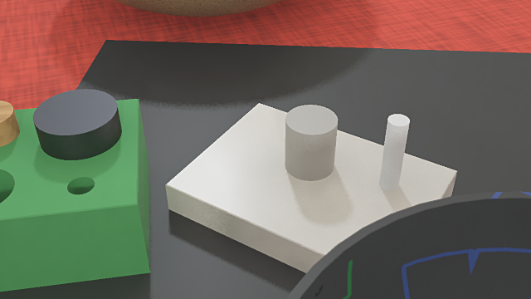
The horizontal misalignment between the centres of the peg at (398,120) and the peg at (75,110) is 14.6 centimetres.
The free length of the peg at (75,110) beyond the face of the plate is 1.4 centimetres.
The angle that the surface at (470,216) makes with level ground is 89°.
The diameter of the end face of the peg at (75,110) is 3.7 centimetres.
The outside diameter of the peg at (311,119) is 2.5 centimetres.
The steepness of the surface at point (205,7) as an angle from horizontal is 44°.
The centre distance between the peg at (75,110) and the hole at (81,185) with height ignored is 3.7 centimetres.
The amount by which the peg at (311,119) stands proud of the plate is 2.8 centimetres.
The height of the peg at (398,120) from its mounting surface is 3.8 centimetres.
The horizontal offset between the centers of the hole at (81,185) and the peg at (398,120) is 14.1 centimetres.
